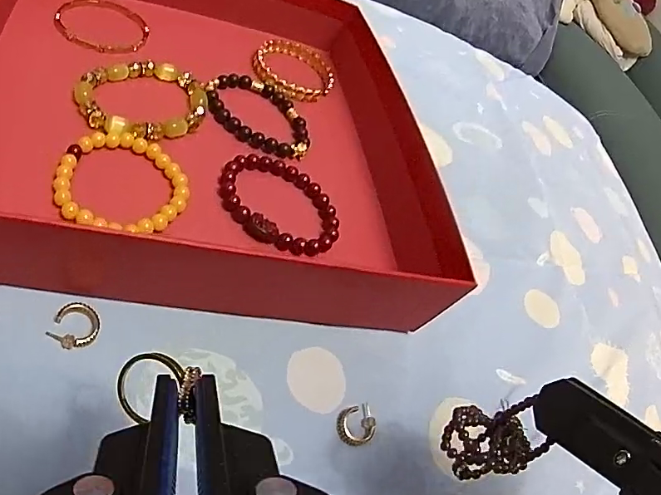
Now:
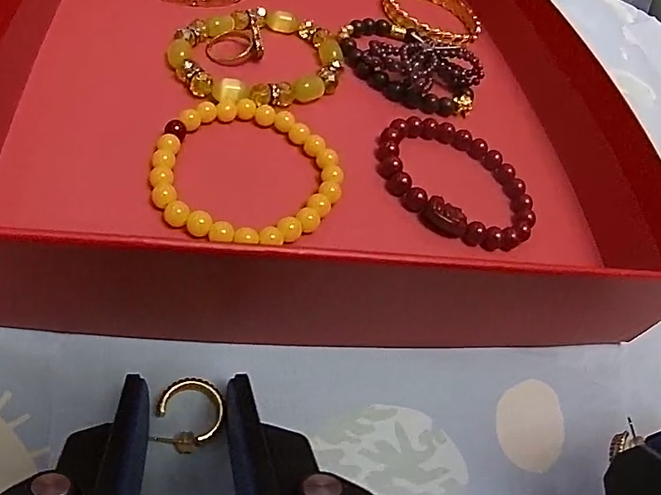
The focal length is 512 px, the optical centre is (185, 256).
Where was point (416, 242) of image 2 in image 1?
[237, 243]
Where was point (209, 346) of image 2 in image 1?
[85, 299]
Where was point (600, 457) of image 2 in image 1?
[380, 410]
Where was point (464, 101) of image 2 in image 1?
[299, 147]
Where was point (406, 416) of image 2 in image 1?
[216, 358]
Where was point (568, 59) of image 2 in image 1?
[394, 116]
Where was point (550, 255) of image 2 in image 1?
[350, 262]
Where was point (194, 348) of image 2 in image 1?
[75, 299]
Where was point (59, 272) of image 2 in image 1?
out of view
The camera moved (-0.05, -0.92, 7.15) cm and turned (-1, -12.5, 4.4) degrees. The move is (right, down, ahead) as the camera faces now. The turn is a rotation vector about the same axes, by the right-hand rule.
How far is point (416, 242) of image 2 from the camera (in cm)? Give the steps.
Match in image 1: (237, 243)
Lens distortion: too large to triangulate
Depth ≈ 15.6 cm
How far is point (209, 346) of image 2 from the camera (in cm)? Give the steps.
Match in image 1: (85, 299)
Lens distortion: small
Without the rotation = (85, 299) rotated by (1, 12.5, -4.4) degrees = (201, 292)
Disparity in y = 292 - 346 = -54 px
Pixels from centre = 292 - 256 = 36 px
Depth = (focal length * move down - pixels from centre * move ahead) / disparity = (512 * (-0.92) - 36 * 7.15) / (-54) = (-471.04 - 257.4) / (-54) = -728.44 / (-54) = 13.5 cm
